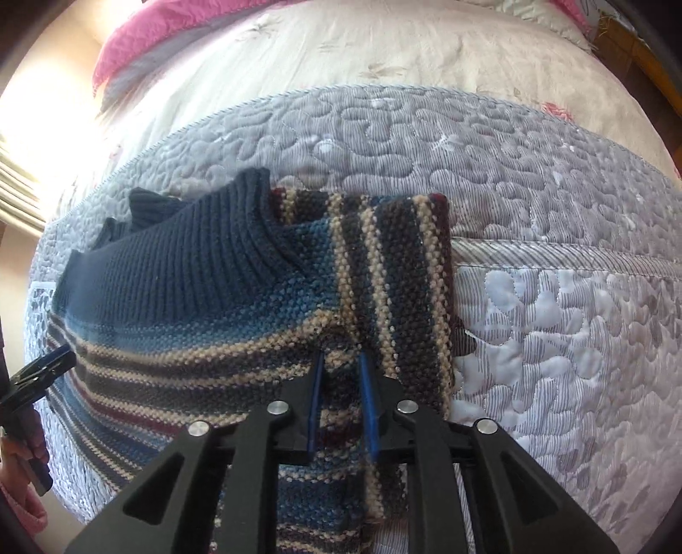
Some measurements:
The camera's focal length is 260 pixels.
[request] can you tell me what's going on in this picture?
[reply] a black gripper is held over a partly folded striped knit sweater on a bed, with another gripper and part of a hand at the left edge.
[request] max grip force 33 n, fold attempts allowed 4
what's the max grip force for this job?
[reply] the max grip force is 33 n.
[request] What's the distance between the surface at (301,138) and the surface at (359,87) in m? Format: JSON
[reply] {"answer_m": 0.083}
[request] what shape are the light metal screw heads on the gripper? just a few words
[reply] small and round
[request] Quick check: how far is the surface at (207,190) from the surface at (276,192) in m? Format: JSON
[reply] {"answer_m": 0.080}
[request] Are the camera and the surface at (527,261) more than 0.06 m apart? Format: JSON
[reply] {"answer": true}
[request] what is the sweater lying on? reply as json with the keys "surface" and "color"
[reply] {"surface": "quilted bedspread", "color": "silvery grey"}
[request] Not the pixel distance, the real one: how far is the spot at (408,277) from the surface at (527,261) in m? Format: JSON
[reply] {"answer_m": 0.079}
